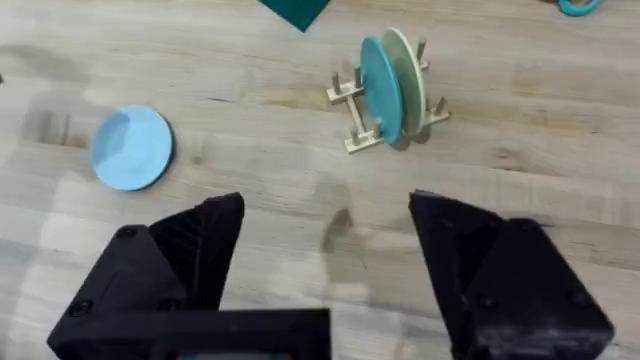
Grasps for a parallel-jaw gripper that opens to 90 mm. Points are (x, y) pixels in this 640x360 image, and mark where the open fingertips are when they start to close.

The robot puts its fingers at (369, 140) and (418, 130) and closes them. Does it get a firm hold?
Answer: No

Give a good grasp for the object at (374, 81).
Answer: [[351, 61], [410, 67]]

